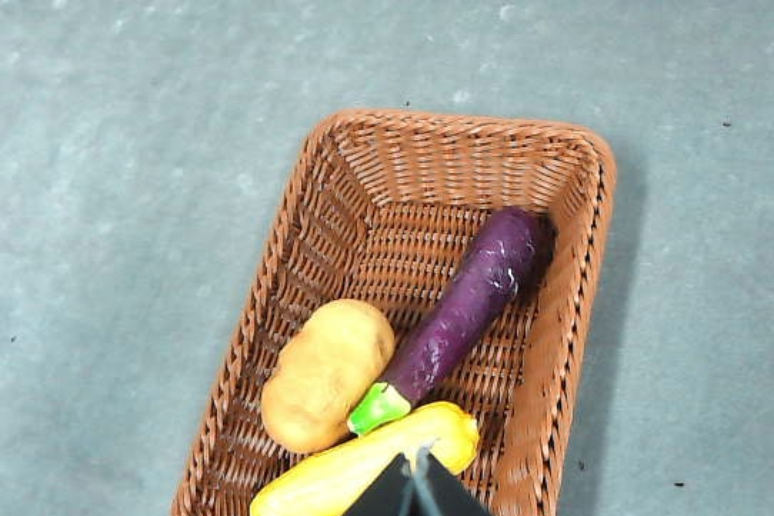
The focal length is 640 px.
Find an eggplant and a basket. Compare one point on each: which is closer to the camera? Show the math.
Eggplant: at (467, 313), depth ~ 35.4 cm
Basket: at (383, 216), depth ~ 44.4 cm
Depths: 35.4 < 44.4
Closer to the camera: eggplant
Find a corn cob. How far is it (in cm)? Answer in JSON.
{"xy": [342, 480], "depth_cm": 34.0}
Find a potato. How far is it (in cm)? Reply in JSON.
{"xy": [327, 373], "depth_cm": 34.0}
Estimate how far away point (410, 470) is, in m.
0.116
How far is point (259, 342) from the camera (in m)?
0.372
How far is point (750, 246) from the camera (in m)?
0.398
